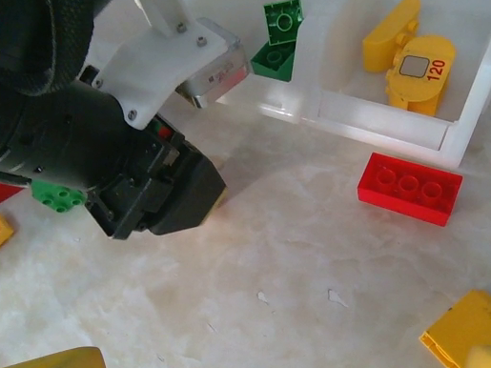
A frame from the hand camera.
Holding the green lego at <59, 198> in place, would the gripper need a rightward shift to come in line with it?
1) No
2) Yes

1)

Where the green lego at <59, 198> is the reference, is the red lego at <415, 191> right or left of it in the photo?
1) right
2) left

1)

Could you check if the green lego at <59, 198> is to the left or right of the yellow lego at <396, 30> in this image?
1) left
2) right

1)

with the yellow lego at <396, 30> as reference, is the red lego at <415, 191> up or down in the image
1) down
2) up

1)

